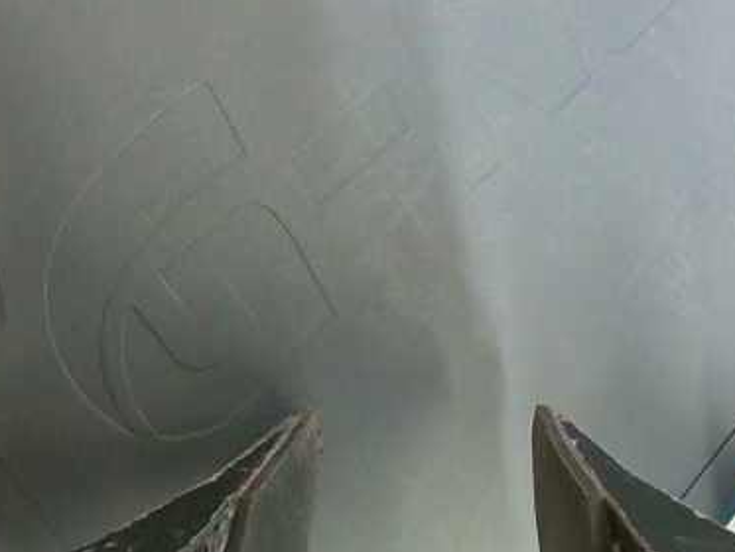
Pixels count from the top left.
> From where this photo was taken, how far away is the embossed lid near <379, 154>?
approx. 0.158 m
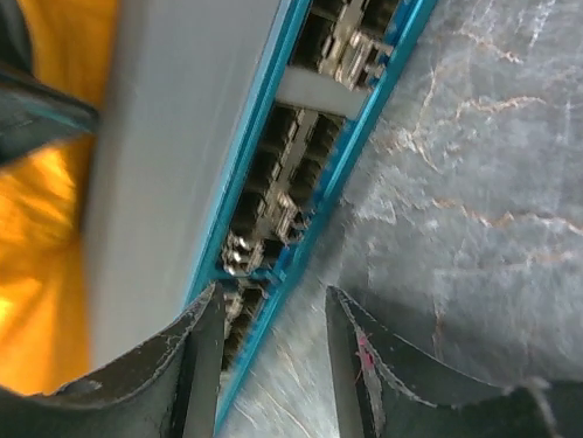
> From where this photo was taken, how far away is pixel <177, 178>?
approx. 0.193 m
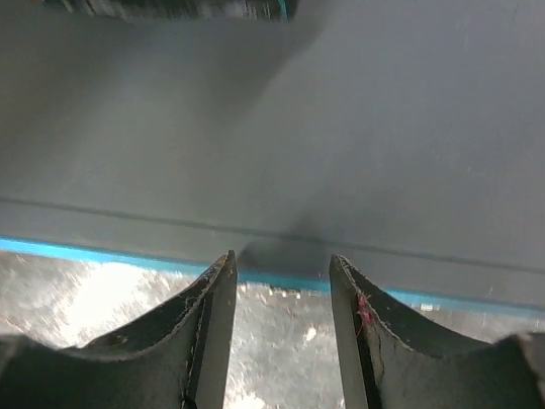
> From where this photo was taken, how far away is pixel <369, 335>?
approx. 0.079 m
